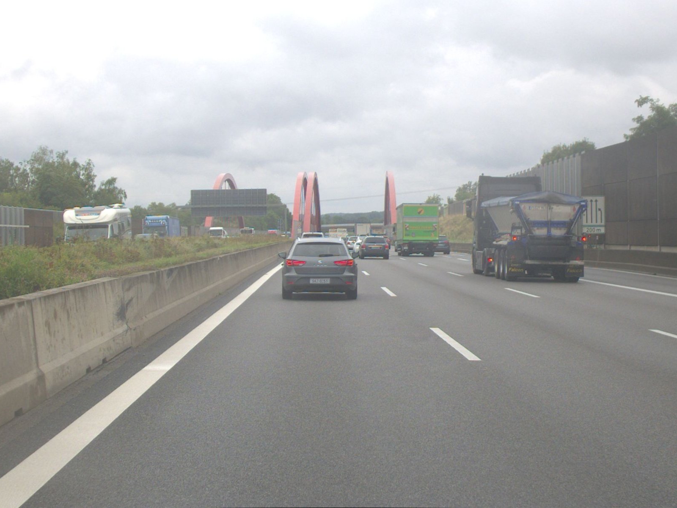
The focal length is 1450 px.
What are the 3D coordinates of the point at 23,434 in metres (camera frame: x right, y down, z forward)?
(-2.38, 1.35, 10.94)

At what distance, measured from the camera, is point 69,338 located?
45.6ft

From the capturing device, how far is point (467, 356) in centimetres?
1815

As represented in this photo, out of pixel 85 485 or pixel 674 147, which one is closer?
pixel 85 485

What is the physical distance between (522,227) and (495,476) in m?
42.7

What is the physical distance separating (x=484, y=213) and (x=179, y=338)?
3870 centimetres

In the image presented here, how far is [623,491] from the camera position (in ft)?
28.6

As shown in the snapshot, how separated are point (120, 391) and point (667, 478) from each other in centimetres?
621

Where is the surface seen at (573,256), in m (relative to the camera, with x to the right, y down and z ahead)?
(7.37, 0.07, 45.58)

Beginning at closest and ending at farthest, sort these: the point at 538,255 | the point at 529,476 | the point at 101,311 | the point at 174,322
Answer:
the point at 529,476 → the point at 101,311 → the point at 174,322 → the point at 538,255

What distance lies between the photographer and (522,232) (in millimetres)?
51907

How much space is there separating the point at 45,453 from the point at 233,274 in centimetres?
2742

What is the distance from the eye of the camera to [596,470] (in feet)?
30.9

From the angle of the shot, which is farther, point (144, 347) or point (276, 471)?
point (144, 347)

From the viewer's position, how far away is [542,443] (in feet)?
35.3

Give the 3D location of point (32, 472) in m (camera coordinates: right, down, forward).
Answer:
(-1.93, 1.37, 9.12)

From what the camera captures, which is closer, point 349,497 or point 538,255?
point 349,497

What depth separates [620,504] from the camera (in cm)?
825

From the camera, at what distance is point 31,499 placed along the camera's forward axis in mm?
8275

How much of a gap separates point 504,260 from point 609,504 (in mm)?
44625

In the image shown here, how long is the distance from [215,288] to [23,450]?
2130 centimetres

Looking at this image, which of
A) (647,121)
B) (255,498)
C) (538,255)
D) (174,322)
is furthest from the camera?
(647,121)

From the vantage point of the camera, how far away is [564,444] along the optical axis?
1058 cm
